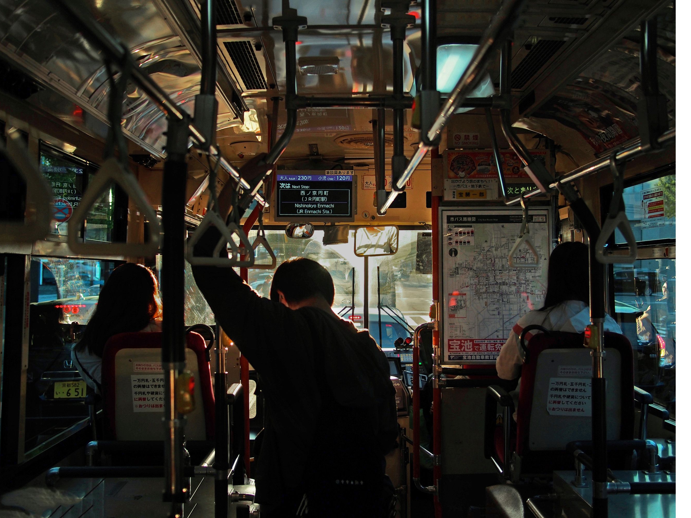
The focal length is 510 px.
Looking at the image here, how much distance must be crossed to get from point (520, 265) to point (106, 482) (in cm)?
199

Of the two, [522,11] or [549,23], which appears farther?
[549,23]

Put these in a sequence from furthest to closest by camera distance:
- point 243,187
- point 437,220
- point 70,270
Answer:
point 437,220 > point 70,270 > point 243,187

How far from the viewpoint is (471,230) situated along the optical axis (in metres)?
3.64

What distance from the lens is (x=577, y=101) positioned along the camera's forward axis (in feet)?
10.1

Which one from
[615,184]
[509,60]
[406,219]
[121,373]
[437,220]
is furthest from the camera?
[406,219]

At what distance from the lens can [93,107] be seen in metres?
2.59

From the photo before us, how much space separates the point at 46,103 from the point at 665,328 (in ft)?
12.2

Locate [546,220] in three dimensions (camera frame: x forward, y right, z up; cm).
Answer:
(366, 144, 28)

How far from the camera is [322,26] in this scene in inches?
88.5

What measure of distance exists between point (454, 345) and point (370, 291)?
2.34 metres

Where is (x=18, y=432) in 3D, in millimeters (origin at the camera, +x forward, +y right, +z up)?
(2406, -1567, -832)

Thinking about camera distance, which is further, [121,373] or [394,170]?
[121,373]

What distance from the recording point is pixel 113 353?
2.45 metres

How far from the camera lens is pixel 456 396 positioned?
3673 millimetres

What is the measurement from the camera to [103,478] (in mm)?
2160

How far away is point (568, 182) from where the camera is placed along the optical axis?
1574 millimetres

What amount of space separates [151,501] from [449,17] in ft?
7.69

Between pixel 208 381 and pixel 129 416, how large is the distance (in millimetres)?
412

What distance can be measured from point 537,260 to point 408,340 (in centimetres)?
377

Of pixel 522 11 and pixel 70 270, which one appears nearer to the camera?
pixel 522 11

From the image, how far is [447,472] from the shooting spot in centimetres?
366

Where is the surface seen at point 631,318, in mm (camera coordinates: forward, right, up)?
(3537, 1967, -408)
